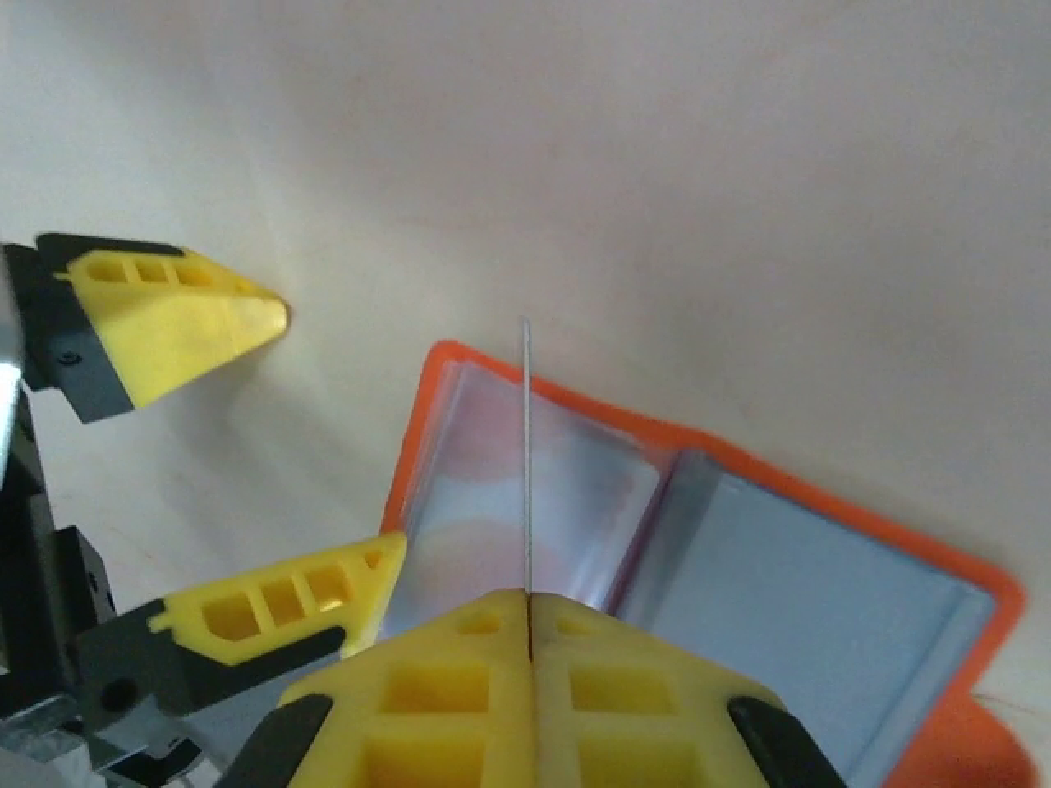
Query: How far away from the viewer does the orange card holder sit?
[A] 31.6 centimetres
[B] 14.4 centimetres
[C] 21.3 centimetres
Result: B
